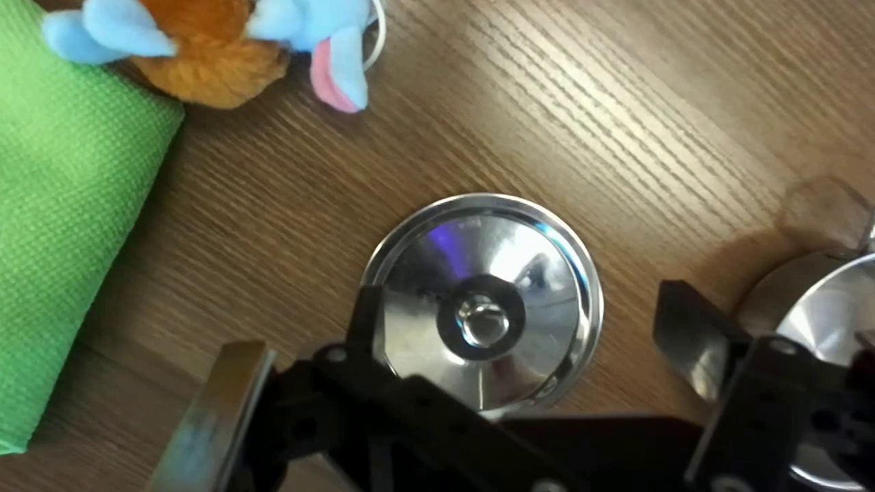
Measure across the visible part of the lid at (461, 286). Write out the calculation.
True size ≈ 9.9 cm
Edges: (377, 247), (594, 349)
Size in the image = √((594 - 377)² + (349 - 247)²) = 240 px
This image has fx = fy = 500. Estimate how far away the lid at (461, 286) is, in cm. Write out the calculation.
Depth = focal length × true size / size in the image = 500 × 9.9 / 240 = 20.6 cm
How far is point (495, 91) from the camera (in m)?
0.188
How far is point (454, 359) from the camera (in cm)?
20.4
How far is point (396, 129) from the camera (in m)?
0.187
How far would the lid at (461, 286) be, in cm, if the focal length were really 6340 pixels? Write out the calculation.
Depth = focal length × true size / size in the image = 6340 × 9.9 / 240 = 261.5 cm
